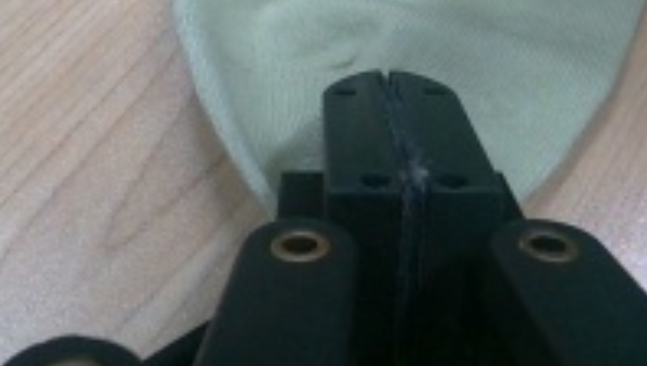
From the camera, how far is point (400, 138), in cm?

About 8.5 centimetres from the camera.

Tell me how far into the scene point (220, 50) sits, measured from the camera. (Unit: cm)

Around 10.6 centimetres.

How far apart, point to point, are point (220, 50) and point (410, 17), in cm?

About 3.1 centimetres apart.

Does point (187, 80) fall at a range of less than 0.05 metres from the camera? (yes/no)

No

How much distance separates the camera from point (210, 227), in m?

Estimated at 0.110 metres.

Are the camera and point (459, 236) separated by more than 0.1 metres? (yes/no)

No

